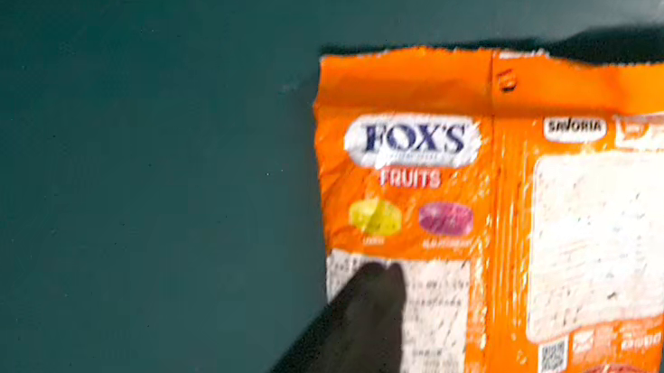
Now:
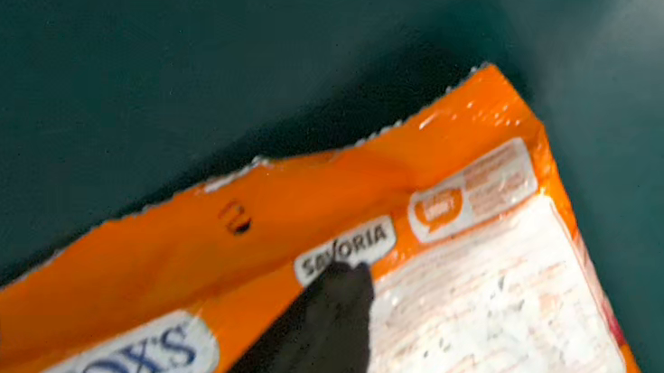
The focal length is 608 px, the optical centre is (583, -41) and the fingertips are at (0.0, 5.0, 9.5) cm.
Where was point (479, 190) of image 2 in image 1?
[657, 128]
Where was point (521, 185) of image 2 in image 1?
out of view
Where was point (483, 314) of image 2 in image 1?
[619, 211]
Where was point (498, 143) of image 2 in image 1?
out of view
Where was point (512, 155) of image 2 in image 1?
out of view
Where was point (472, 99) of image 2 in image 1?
out of view
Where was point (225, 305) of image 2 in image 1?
[495, 125]
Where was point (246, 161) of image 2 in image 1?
[531, 49]
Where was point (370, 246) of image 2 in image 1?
[589, 131]
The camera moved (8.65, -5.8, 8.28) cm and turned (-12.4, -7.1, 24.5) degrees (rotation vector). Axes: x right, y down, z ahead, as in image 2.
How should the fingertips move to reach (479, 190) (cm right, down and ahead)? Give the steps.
Match in image 1: (657, 128)
Lens distortion: small
With the camera's turn undone = (657, 128) rotated by (12.4, 7.1, -24.5) degrees = (766, -62)
Disparity in x = 766 − 479 = 287 px
Pixels from centre = 766 − 583 = 183 px
Depth = (focal length × move right − pixels from centre × move ahead) / disparity = (608 × 8.65 − 183 × 8.28) / 287 = (5259.2 − 1515.24) / 287 = 3743.96 / 287 = 13.0 cm
Right of the camera ≈ -2.2 cm
Down from the camera ≈ 4.6 cm
Offset = (right, down, depth) − fingertips = (-2.2, 4.6, 13.0) − (0.0, 5.0, 9.5) = (-2.2, -0.4, 3.5) cm
Would closing now pinch that exact spot? no
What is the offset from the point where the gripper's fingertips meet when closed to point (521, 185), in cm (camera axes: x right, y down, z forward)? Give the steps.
Match in image 1: out of view, so can't triangulate
Estimated depth ≈ 13.5 cm
Right of the camera ≈ -1.4 cm
Down from the camera ≈ 4.7 cm
Offset = (right, down, depth) − fingertips = (-1.4, 4.7, 13.5) − (0.0, 5.0, 9.5) = (-1.4, -0.3, 4.0) cm
Would closing now pinch that exact spot? no
